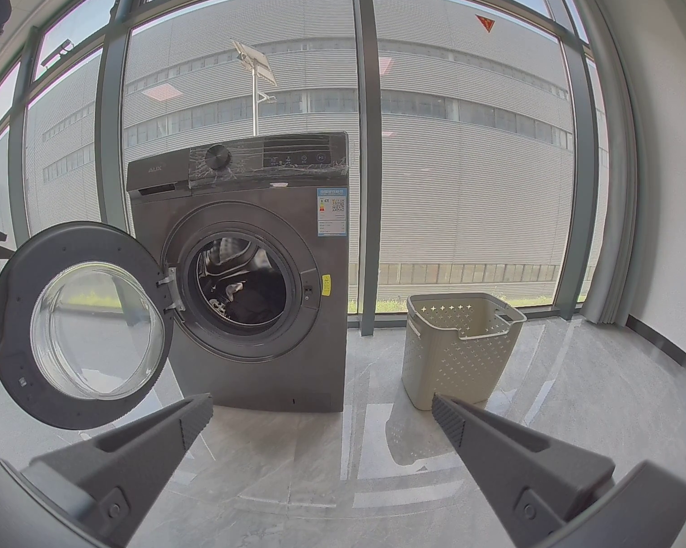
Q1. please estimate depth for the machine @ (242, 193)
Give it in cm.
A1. 48.7 centimetres

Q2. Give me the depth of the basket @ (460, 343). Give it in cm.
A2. 63.6 centimetres

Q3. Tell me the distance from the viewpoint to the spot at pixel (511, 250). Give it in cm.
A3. 124.6 centimetres

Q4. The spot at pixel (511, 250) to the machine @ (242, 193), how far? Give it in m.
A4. 1.446 metres

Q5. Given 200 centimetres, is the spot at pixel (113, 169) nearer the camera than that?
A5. yes

